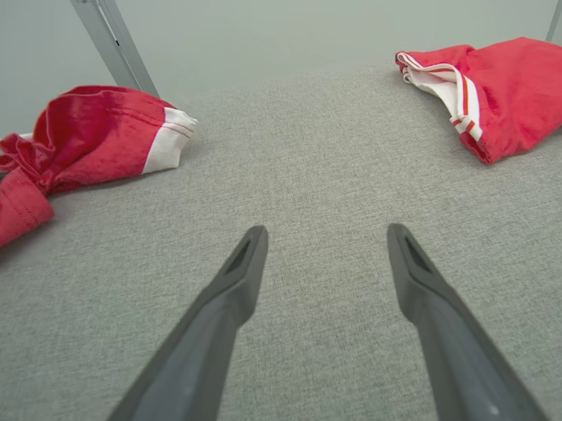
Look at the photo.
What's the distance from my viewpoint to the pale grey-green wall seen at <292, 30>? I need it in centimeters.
about 63.5cm

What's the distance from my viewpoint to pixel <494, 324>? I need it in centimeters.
about 13.2cm

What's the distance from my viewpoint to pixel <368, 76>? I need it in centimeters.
about 34.3cm

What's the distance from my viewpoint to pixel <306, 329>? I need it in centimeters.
about 14.9cm

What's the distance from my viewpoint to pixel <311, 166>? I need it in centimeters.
about 22.9cm

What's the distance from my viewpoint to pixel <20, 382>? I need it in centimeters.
about 15.9cm

